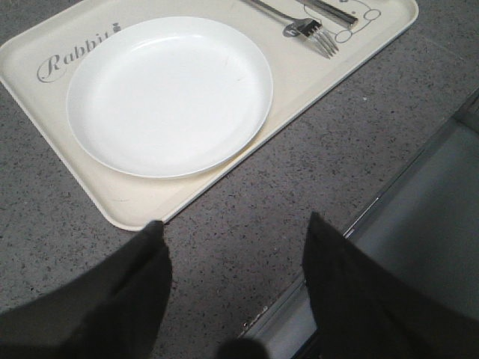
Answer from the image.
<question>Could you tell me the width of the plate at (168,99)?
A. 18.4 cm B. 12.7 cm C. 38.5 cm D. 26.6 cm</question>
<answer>A.</answer>
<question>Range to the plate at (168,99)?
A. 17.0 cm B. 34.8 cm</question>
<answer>B.</answer>
